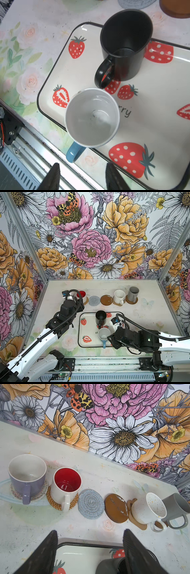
> You're trying to reach the tray located at [176, 146]. Move left or right?
right
> Please estimate how far the tray located at [176, 146] lies ahead of the gripper tips along its pointing axis.
approx. 3.6 in
